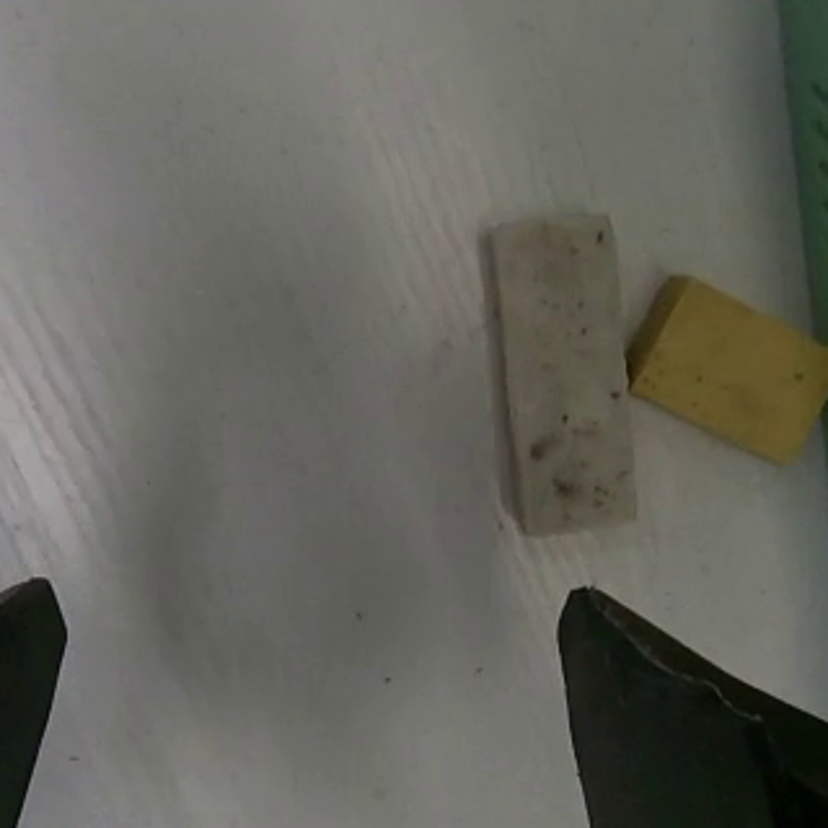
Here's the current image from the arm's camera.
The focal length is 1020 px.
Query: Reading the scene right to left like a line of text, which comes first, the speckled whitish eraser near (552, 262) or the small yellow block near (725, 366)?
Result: the small yellow block
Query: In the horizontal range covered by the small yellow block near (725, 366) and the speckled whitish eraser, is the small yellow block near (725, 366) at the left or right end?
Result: right
